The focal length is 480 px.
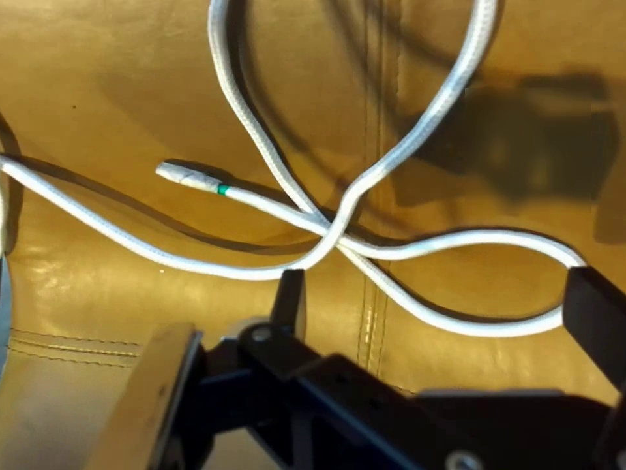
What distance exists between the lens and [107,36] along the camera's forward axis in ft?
0.64

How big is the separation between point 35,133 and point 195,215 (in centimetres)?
8.3

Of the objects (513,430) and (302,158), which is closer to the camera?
(513,430)

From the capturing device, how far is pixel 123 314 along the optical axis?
279 mm

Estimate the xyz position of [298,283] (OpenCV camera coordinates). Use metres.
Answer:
(-0.004, 0.015, 0.146)

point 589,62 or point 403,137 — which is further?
point 403,137

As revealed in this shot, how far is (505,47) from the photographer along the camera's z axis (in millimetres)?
153

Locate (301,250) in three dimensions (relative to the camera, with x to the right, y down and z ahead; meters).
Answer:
(-0.005, 0.007, 0.230)

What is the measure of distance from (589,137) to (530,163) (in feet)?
0.07

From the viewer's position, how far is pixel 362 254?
0.22 m

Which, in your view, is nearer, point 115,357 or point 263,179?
point 263,179

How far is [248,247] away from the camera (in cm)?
23.9

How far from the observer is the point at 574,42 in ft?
0.48

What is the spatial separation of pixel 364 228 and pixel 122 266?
0.454 ft

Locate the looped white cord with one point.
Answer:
(334, 229)

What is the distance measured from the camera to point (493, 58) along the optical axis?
0.16 metres

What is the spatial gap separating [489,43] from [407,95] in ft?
0.10

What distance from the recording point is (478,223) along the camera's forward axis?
193 mm
